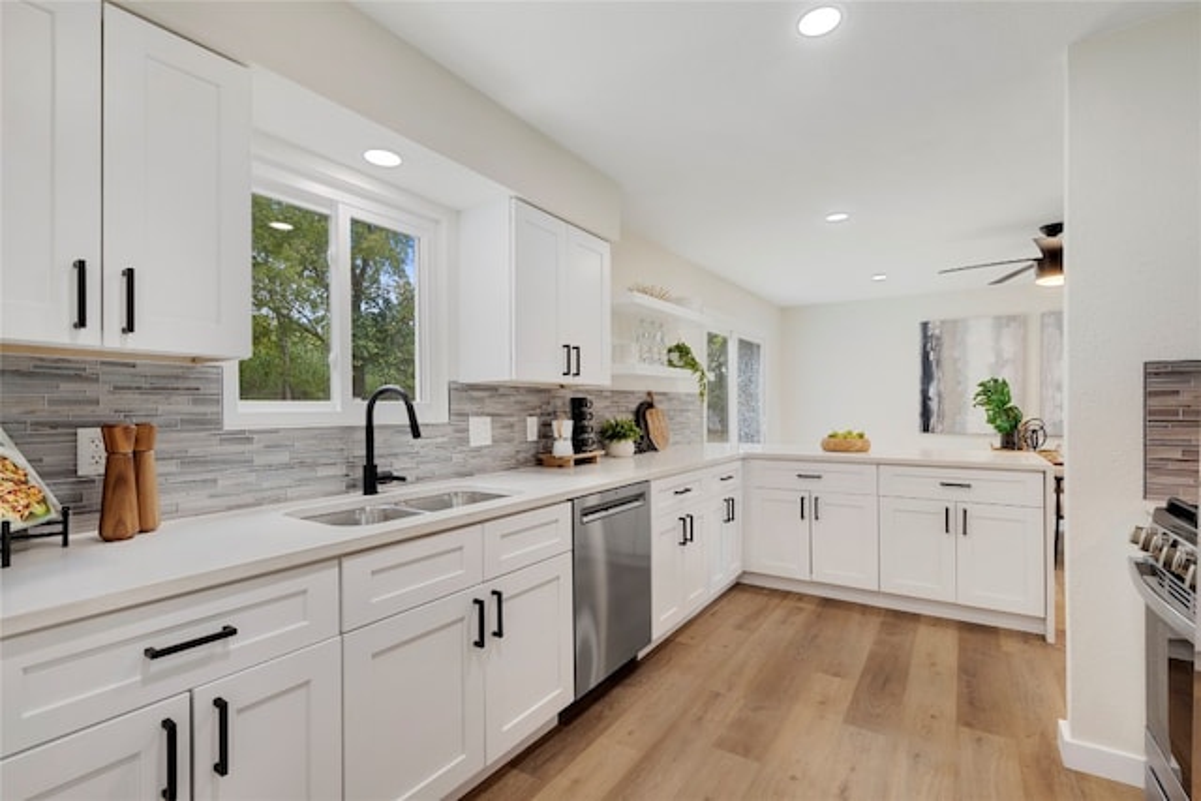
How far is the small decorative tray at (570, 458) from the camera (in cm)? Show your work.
Endpoints: (536, 459), (602, 456)
Real size ~ 34.5 cm
Size in the image = sqrt((602 - 536)**2 + (459 - 456)**2) = 66 px
Focal length ~ 570 px
Depth = focal length * real size / size in the image = 570 * 34.5 / 66 = 298.0 cm
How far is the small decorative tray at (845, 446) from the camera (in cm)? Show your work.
Endpoints: (820, 445), (870, 446)
Real size ~ 32.2 cm
Size in the image = sqrt((870 - 820)**2 + (446 - 445)**2) = 50 px
Depth = focal length * real size / size in the image = 570 * 32.2 / 50 = 367.1 cm
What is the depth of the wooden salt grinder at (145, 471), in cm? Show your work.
Endpoints: (144, 423), (149, 532)
Real size ~ 27.7 cm
Size in the image = sqrt((149 - 144)**2 + (532 - 423)**2) = 109 px
Depth = focal length * real size / size in the image = 570 * 27.7 / 109 = 144.9 cm
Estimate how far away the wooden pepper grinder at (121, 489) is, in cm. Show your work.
Endpoints: (118, 423), (118, 541)
Real size ~ 28.3 cm
Size in the image = 541 - 423 = 118 px
Depth = focal length * real size / size in the image = 570 * 28.3 / 118 = 136.7 cm
